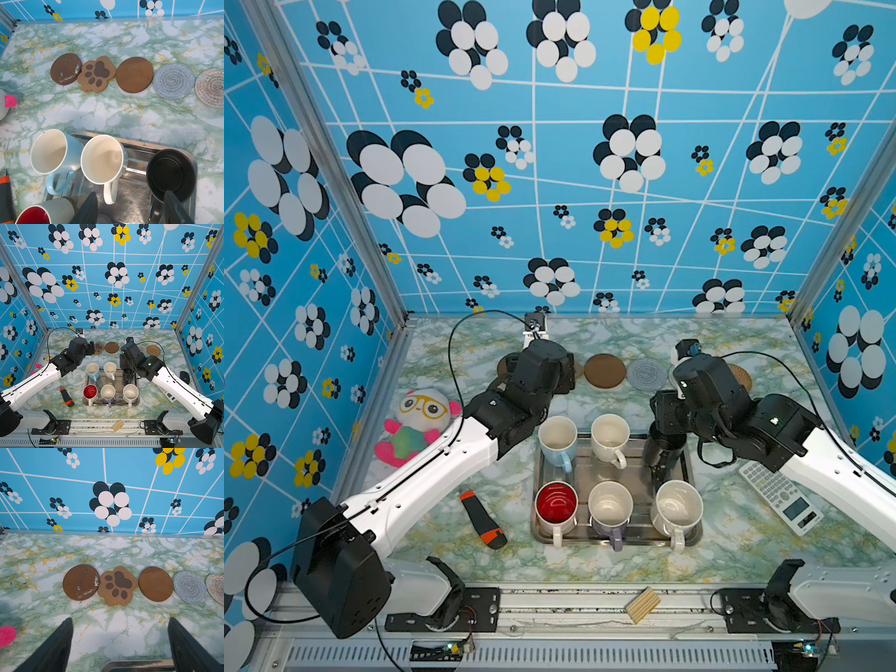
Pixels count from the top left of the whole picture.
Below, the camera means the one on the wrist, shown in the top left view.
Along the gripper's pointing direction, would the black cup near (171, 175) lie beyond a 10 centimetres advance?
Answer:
yep
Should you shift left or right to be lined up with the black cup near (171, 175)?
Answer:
right
